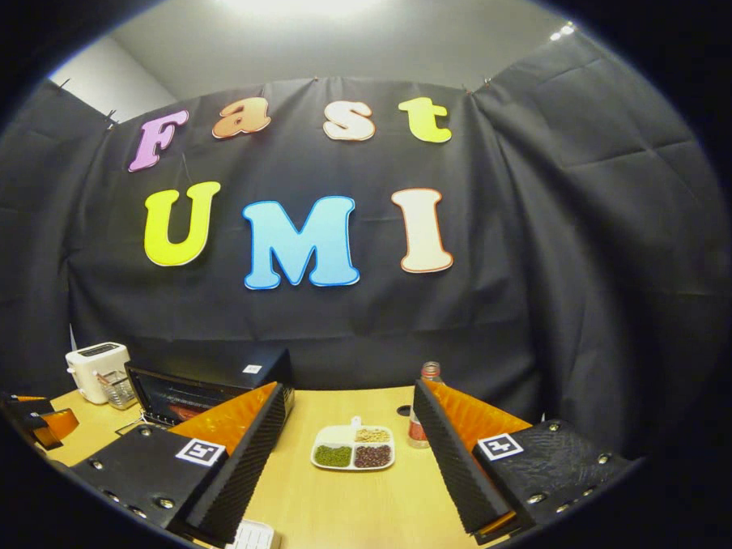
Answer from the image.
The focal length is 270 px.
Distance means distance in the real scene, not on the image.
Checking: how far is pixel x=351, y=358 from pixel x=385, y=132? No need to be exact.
0.84 m
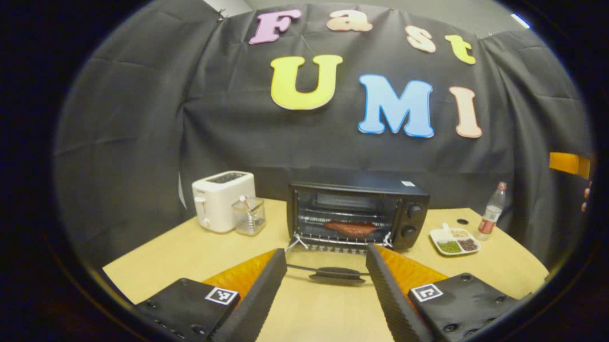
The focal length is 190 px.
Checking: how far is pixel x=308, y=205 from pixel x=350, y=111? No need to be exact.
0.50 m
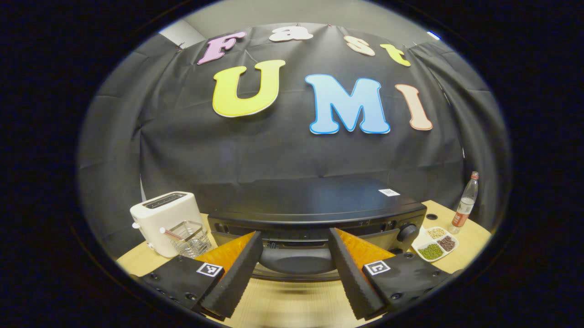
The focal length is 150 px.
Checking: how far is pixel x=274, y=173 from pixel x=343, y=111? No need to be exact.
0.40 m
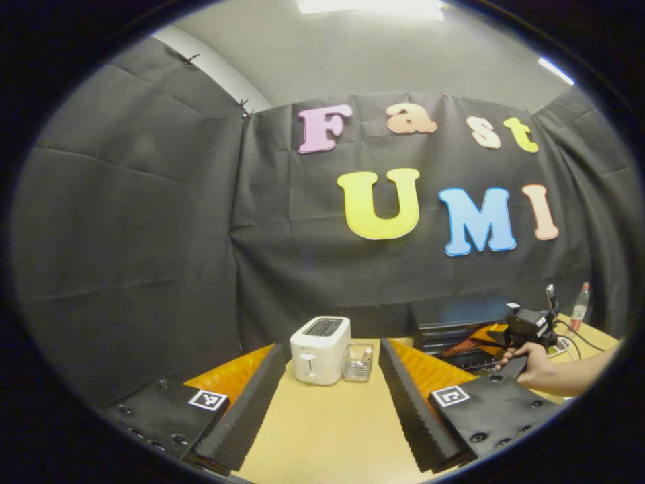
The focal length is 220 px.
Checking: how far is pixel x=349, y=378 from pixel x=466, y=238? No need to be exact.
0.76 m
